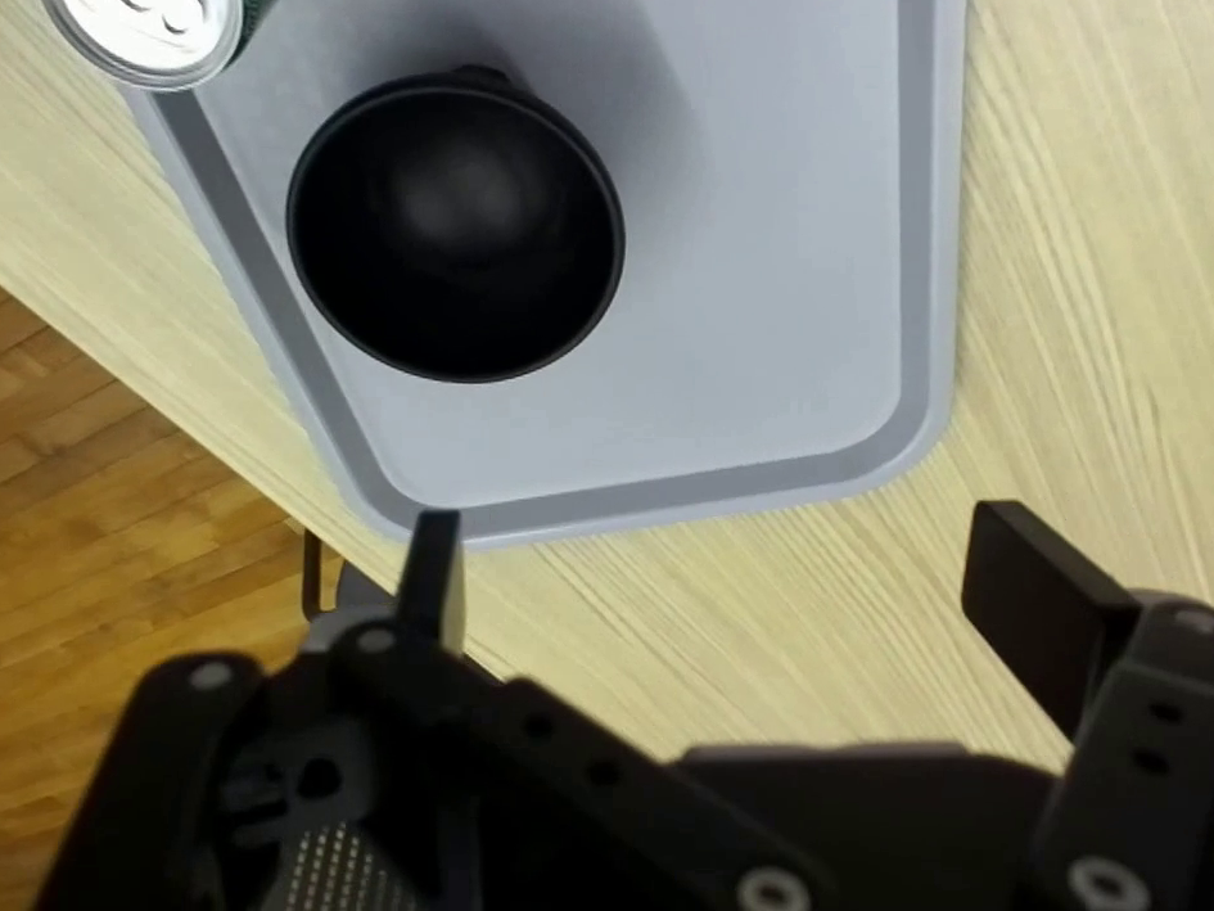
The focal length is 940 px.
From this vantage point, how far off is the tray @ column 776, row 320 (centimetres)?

43

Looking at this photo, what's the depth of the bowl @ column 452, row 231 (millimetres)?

385

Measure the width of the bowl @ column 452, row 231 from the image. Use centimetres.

12

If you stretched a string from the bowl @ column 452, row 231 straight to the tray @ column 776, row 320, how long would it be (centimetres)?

15

